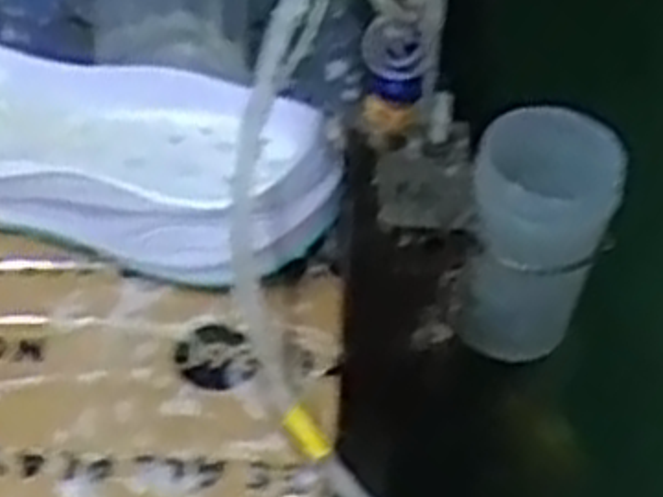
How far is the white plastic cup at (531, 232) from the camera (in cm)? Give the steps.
Edge pixels: (557, 106), (528, 362)
Real span ≈ 13.8 cm
Span in the image = sqrt((557 - 528)^2 + (362 - 106)^2) = 258 px
Focal length ≈ 1380 px
Depth = focal length * real span / span in the image = 1380 * 13.8 / 258 = 73.8 cm
